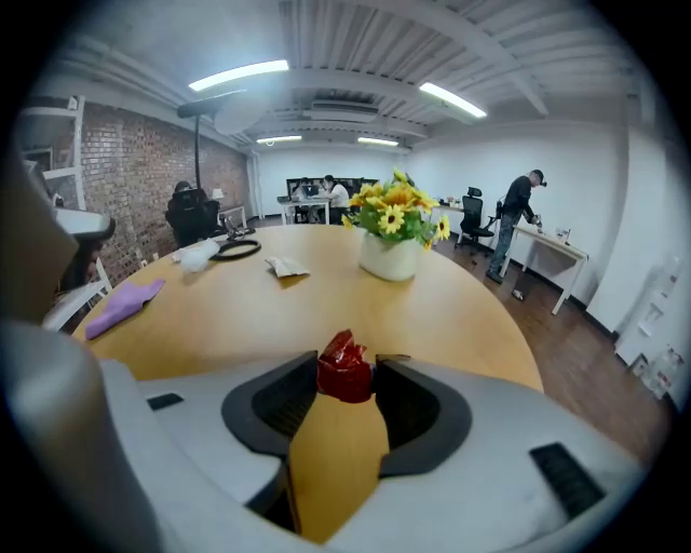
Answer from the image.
[INFO] the surface at <301, 142> depth from viewpoint (m): 4.61
[INFO] distance from camera to the red wrapper @ <343, 374> (m): 0.09
[INFO] distance from the red wrapper @ <343, 374> to the surface at <458, 189> (m): 5.00
[INFO] nearer to lens (the surface at <254, 272> / the surface at <449, 161>): surface at <254, 272>
